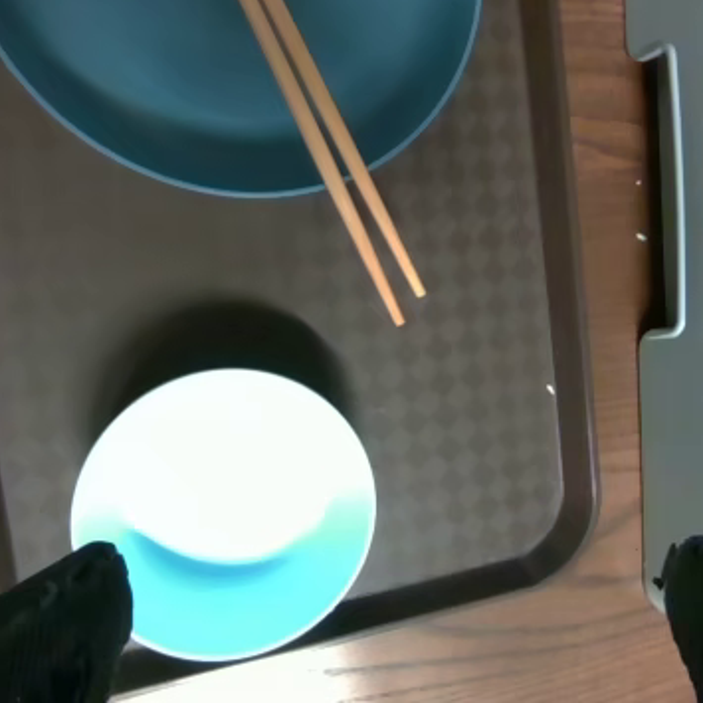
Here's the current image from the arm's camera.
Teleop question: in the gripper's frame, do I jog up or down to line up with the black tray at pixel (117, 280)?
down
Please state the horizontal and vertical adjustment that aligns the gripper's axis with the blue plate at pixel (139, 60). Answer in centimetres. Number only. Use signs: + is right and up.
[-11.1, 6.2]
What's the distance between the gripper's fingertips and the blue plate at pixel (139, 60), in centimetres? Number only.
26.8
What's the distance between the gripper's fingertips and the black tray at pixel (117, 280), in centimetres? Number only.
23.5
